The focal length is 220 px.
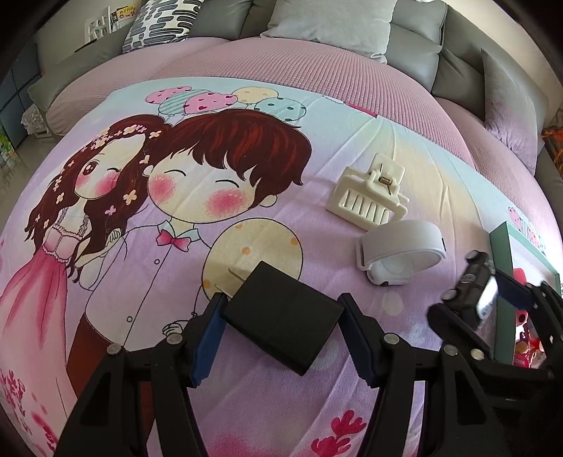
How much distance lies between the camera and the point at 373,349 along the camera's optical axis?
0.228 feet

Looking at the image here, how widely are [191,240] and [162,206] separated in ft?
0.127

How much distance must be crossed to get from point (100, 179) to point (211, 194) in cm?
12.1

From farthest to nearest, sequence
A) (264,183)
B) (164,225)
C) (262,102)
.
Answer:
(262,102) > (264,183) > (164,225)

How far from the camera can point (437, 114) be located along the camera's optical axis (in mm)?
322

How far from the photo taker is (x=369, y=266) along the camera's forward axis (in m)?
0.127

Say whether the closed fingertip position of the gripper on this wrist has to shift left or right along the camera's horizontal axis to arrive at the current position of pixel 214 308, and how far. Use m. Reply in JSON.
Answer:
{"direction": "left", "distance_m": 0.031}

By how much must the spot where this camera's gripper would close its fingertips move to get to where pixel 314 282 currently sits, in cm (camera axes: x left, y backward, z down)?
(-2.1, -0.1, -1.0)

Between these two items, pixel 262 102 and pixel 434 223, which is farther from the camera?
pixel 262 102

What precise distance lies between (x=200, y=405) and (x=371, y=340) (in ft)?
0.322

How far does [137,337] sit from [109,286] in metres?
0.042

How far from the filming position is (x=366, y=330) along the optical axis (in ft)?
0.267

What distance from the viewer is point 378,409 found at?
0.044 m

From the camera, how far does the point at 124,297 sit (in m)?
0.111

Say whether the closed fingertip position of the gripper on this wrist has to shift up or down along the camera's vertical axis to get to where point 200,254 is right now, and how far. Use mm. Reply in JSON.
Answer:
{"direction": "up", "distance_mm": 27}

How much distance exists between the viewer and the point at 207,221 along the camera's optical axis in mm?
141

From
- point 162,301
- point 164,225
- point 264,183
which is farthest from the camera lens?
point 264,183

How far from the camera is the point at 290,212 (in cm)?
14.9

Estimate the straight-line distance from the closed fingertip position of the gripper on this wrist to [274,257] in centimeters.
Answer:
2.6

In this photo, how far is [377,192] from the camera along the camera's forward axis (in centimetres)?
11.4

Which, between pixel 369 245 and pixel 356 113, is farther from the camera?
pixel 356 113

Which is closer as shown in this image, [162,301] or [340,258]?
[162,301]

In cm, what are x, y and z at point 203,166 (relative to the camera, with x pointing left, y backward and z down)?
(6.1, -15.8, -6.1)

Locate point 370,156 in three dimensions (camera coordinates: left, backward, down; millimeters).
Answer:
(-88, -187, -84)

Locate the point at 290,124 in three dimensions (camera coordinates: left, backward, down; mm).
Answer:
(-10, -194, -118)

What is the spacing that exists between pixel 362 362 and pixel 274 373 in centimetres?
5.4

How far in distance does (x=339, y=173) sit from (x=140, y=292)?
0.572 ft
